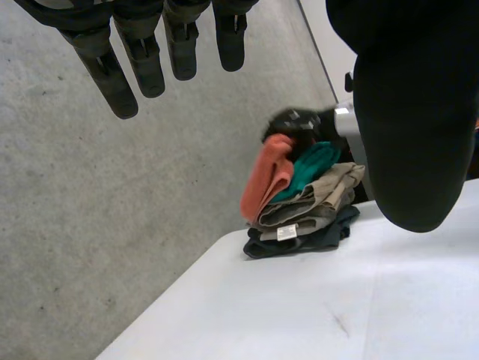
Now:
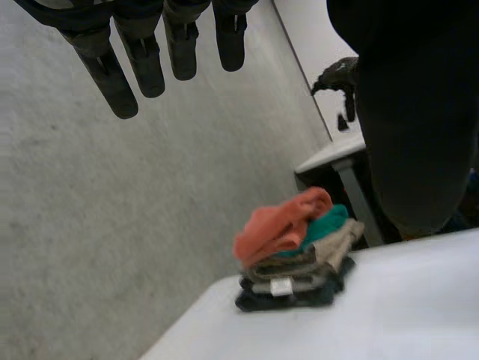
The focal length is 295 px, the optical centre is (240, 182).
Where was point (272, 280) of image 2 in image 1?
[278, 228]
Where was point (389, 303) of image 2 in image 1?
[393, 244]
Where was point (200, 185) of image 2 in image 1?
[206, 142]
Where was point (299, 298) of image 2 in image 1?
[304, 241]
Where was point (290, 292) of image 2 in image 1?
[295, 236]
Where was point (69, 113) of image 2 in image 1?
[75, 64]
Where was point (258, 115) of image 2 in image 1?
[264, 73]
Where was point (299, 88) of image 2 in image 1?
[305, 47]
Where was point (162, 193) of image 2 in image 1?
[170, 149]
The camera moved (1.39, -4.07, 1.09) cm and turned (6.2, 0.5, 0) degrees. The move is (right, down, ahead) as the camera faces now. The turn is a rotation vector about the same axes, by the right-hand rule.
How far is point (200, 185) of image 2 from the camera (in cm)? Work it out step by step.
In image 1: (206, 142)
Lens distortion: small
Corrected for the turn = (206, 142) rotated by (-6.2, -0.5, 0) degrees = (204, 174)
Disparity in y = 174 - 185 = -11 px
Pixels from centre = 174 - 182 = -8 px
Depth = (focal length · move down - pixels from centre · move ahead) / disparity = (295 · (-4.07) - (-8) · 1.09) / (-11) = (-1200.65 - (-8.72)) / (-11) = -1191.93 / (-11) = 108.4 cm
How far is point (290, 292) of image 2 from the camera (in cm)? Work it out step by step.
In image 1: (295, 236)
Lens distortion: small
Corrected for the turn = (295, 236) rotated by (-6.2, -0.5, 0) degrees = (294, 270)
Disparity in y = 270 - 292 = -22 px
Pixels from centre = 270 - 182 = 88 px
Depth = (focal length · move down - pixels from centre · move ahead) / disparity = (295 · (-4.07) - 88 · 1.09) / (-22) = (-1200.65 - 95.92) / (-22) = -1296.57 / (-22) = 58.9 cm
